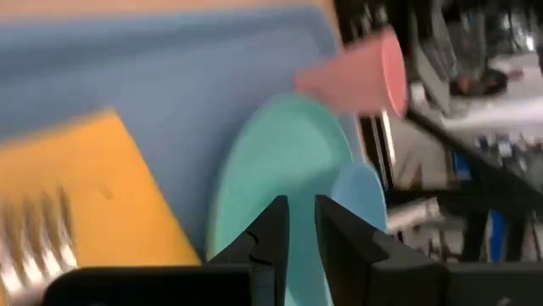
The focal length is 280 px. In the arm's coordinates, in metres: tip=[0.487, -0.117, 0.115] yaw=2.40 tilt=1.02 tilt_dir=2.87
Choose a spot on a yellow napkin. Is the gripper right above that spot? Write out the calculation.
Yellow napkin: at (81, 156)
Spot straight below the gripper: (148, 192)
Offset right in the picture ≈ -0.037 m
Offset up in the picture ≈ 0.021 m
Picture right, in the arm's axes = (cos(yaw), sin(yaw)) = (cos(2.40), sin(2.40)) = (-0.737, 0.675)
Picture up, in the arm's axes = (-sin(yaw), cos(yaw)) = (-0.675, -0.737)
Move = offset right * picture right + offset up * picture up = -0.037 * (-0.737, 0.675) + 0.021 * (-0.675, -0.737) = (0.013, -0.040) m
Goal = tip + move = (0.487, -0.117) + (0.013, -0.040) = (0.500, -0.157) m
Length of the move = sqrt(0.013^2 + (-0.040)^2) = 0.042 m
Lined up (within 0.02 m)? 0.042 >= 0.02, so no
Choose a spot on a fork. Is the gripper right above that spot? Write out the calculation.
Fork: at (36, 257)
Spot straight below the gripper: (148, 192)
Offset right in the picture ≈ -0.055 m
Offset up in the picture ≈ -0.026 m
Picture right, in the arm's axes = (cos(yaw), sin(yaw)) = (cos(2.40), sin(2.40)) = (-0.737, 0.675)
Picture up, in the arm's axes = (-sin(yaw), cos(yaw)) = (-0.675, -0.737)
Move = offset right * picture right + offset up * picture up = -0.055 * (-0.737, 0.675) + (-0.026) * (-0.675, -0.737) = (0.058, -0.018) m
Goal = tip + move = (0.487, -0.117) + (0.058, -0.018) = (0.545, -0.135) m
Length of the move = sqrt(0.058^2 + (-0.018)^2) = 0.061 m
Lined up (within 0.02 m)? 0.061 >= 0.02, so no
